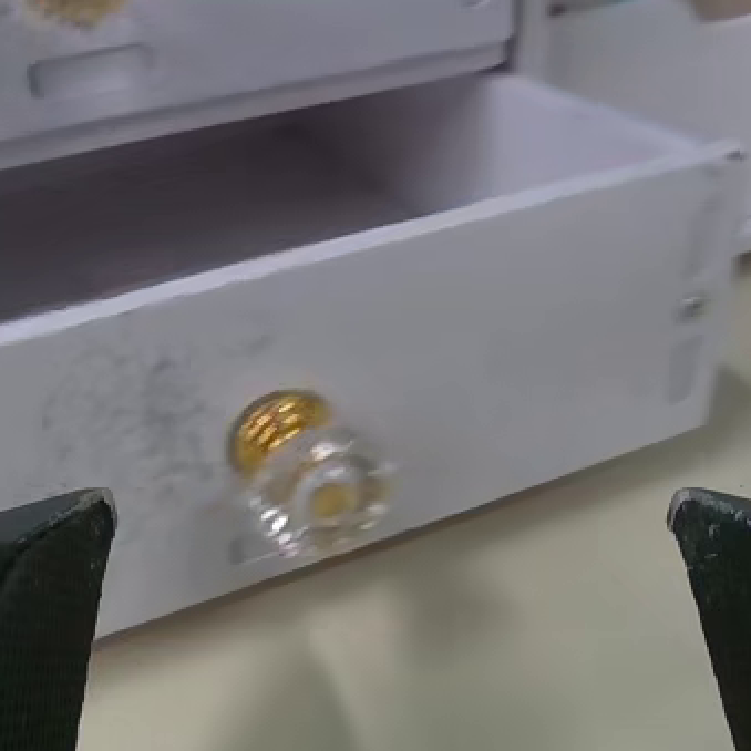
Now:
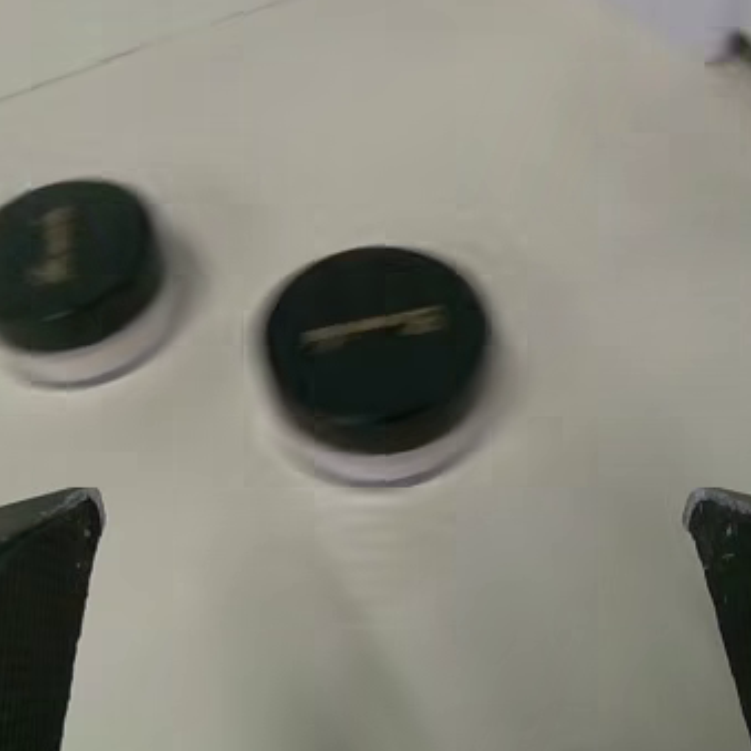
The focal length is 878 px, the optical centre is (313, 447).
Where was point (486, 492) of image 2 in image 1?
out of view
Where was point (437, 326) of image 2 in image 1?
out of view
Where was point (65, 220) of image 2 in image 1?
out of view
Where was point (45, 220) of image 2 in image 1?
out of view
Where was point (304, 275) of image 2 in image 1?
out of view
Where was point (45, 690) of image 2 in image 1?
on the gripper
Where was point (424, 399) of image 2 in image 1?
out of view
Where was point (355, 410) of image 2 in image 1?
out of view
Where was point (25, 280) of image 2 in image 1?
out of view
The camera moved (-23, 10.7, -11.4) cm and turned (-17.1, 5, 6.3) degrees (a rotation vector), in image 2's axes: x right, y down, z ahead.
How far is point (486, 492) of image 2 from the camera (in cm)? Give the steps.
Same point in image 1: out of view, so can't triangulate
Depth by eye ≈ 19.3 cm
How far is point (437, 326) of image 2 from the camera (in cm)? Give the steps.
Same point in image 1: out of view, so can't triangulate
Depth by eye ≈ 19.3 cm
